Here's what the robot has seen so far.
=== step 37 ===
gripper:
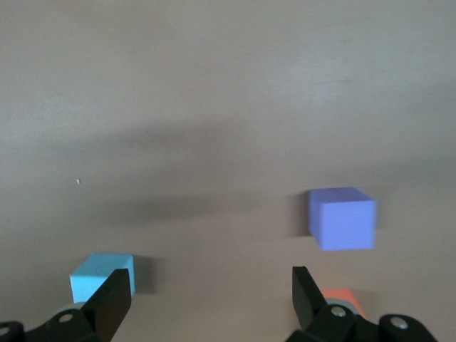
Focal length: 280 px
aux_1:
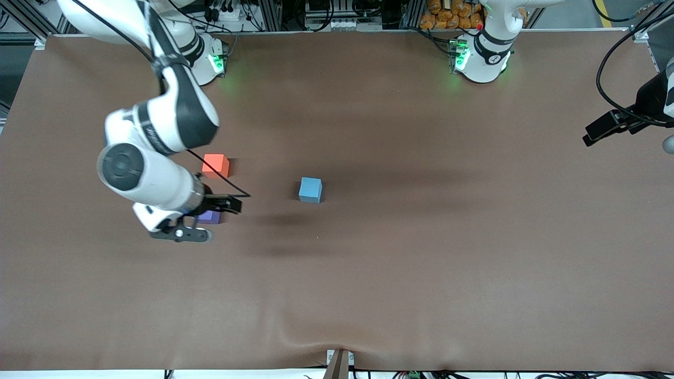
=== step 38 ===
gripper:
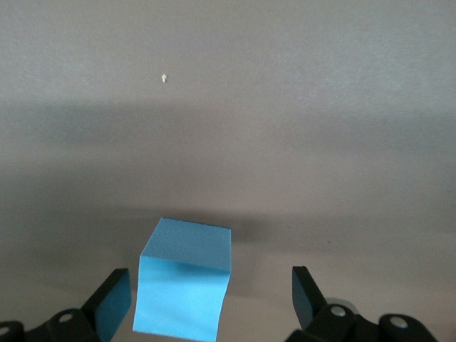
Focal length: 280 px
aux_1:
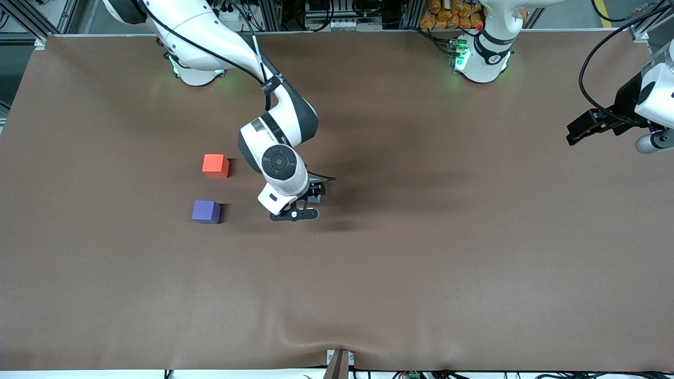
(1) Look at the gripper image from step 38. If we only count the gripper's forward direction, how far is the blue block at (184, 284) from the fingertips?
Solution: 0.6cm
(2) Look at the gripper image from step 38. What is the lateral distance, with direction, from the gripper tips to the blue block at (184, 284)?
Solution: 1.8cm left
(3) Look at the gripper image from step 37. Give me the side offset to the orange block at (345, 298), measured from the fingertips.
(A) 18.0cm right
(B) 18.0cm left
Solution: A
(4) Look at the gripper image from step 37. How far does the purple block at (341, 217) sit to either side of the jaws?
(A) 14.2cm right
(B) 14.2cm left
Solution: A
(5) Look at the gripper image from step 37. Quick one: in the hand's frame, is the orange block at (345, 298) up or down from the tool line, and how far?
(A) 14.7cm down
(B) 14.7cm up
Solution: A
